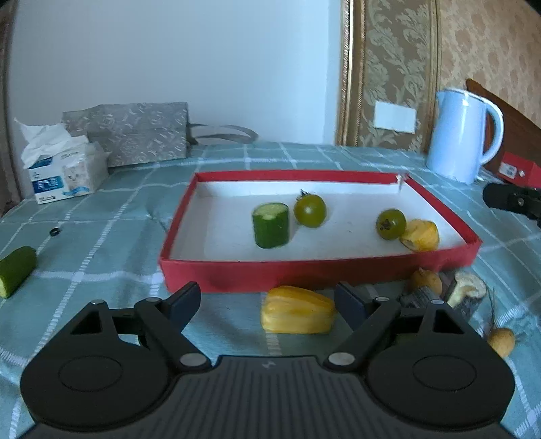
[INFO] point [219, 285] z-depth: 0.18 meters
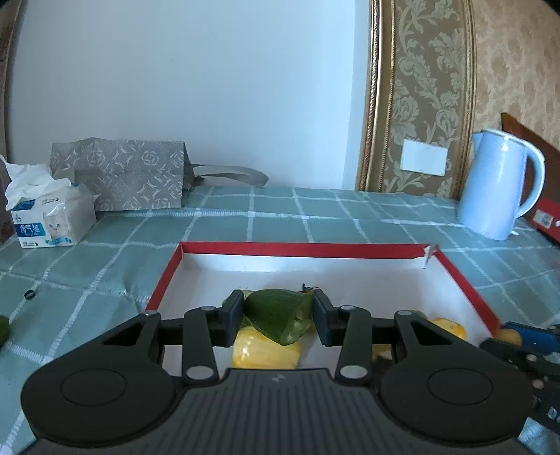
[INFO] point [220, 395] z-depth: 0.05 meters
